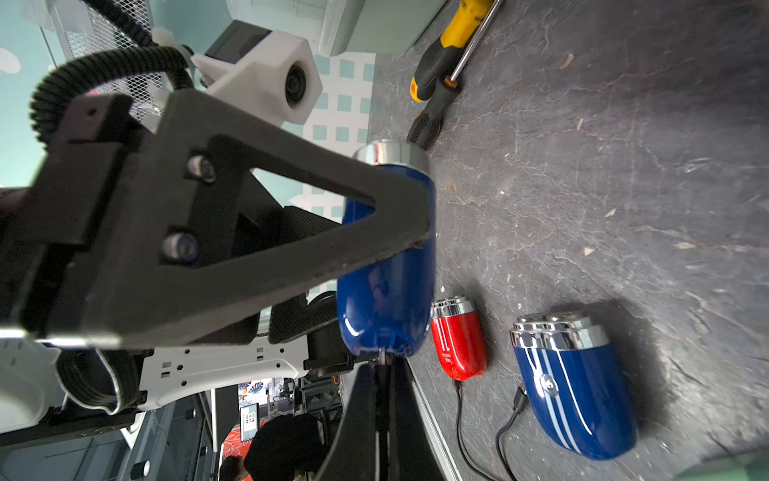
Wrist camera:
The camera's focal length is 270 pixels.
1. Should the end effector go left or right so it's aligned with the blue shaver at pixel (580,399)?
right
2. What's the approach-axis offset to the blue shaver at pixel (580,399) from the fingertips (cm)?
3.1
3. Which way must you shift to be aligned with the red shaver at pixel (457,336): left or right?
right
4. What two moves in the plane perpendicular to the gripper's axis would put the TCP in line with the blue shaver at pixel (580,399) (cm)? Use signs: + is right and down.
10.9, 5.2
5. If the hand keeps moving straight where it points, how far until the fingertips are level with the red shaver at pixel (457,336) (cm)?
11.9
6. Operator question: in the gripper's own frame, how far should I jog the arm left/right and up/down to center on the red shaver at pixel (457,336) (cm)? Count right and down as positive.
7.2, 10.1
